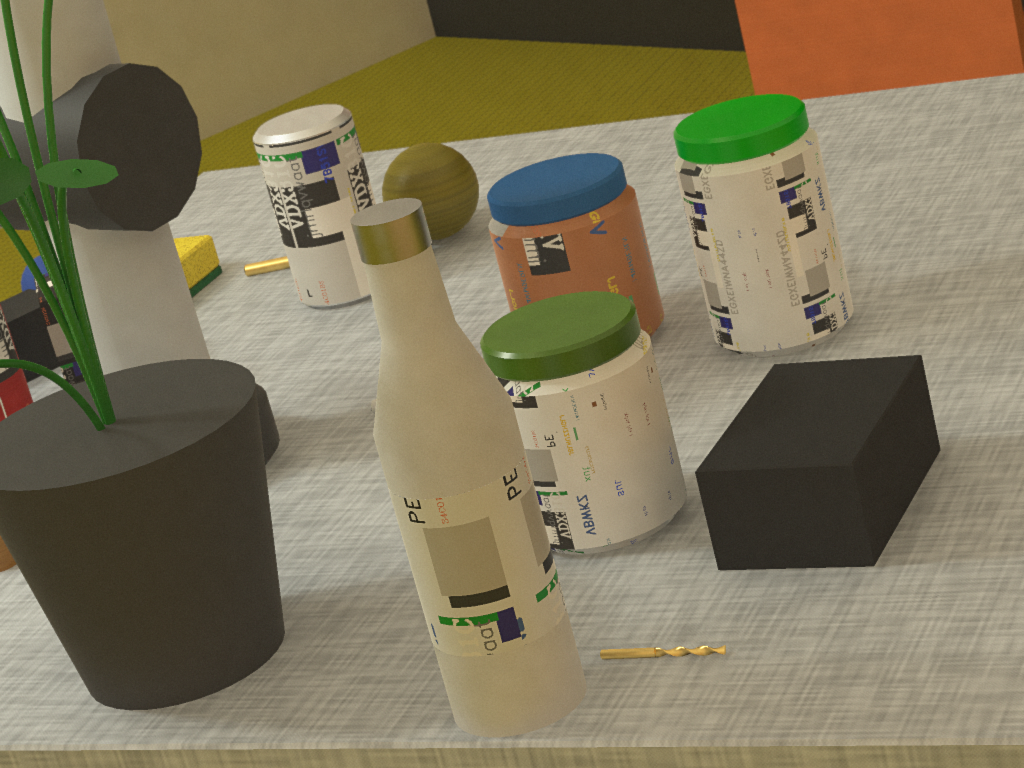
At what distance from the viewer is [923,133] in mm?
1727

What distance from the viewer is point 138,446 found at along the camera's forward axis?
116.6 centimetres

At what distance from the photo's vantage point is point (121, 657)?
1192 millimetres

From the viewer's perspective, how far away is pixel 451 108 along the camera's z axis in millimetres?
5213

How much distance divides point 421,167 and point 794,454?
62.3 cm

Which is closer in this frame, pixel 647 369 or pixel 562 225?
pixel 647 369

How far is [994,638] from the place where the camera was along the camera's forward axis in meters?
1.076

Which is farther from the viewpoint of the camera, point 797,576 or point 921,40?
point 921,40

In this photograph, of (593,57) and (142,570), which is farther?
(593,57)

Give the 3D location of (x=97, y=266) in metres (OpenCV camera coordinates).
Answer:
(-0.226, -0.064, 1.401)

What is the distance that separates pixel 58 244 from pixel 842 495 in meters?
0.374

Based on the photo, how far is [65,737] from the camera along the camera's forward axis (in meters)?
1.202

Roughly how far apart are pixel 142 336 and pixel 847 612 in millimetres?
471

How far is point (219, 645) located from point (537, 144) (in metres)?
0.806

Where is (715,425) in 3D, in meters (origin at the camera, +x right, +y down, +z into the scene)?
(0.107, 0.022, 1.355)

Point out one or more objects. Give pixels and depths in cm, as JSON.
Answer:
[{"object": "jar", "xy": [762, 225], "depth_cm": 138.9}]

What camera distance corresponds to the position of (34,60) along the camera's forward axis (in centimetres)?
135.9

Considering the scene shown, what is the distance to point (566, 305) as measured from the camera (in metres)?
1.258
